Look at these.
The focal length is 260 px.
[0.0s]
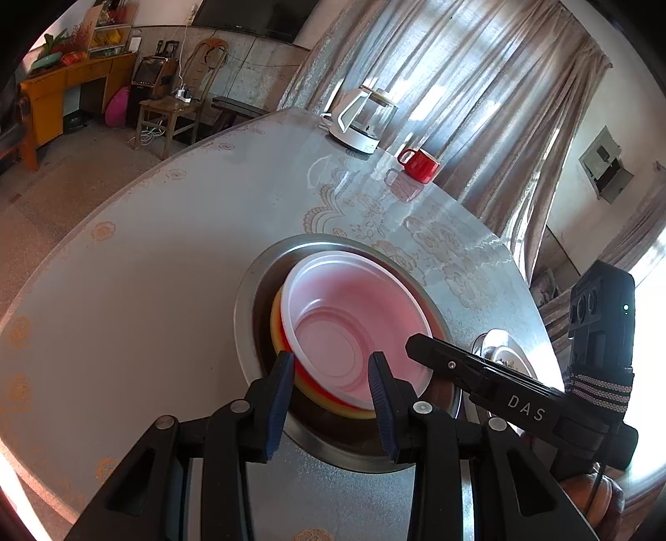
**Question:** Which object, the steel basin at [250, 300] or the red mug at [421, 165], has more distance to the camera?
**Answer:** the red mug

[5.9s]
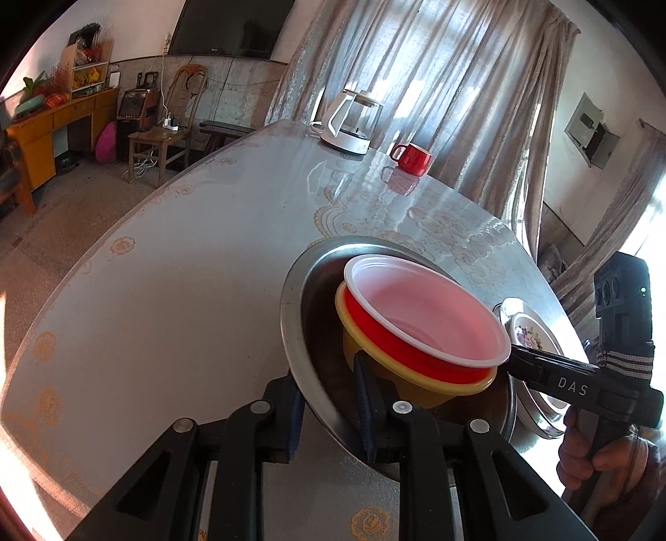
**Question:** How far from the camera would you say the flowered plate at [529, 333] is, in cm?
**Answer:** 28 cm

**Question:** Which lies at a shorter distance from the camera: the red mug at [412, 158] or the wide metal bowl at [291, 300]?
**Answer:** the wide metal bowl

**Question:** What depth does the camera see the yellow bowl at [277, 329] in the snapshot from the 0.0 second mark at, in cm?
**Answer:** 13 cm

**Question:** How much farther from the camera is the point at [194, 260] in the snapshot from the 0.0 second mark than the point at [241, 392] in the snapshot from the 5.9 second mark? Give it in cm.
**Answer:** 5 cm

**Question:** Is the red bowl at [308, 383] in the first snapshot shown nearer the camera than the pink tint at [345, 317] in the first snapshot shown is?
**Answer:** yes

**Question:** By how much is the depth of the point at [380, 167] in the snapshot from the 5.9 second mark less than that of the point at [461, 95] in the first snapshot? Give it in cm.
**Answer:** 58 cm

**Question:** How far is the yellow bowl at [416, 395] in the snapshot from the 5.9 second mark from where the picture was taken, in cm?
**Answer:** 11 cm

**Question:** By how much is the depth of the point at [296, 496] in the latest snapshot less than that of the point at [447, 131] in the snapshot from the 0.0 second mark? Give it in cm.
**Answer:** 132 cm

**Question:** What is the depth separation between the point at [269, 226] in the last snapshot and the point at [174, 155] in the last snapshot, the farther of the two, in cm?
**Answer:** 131 cm

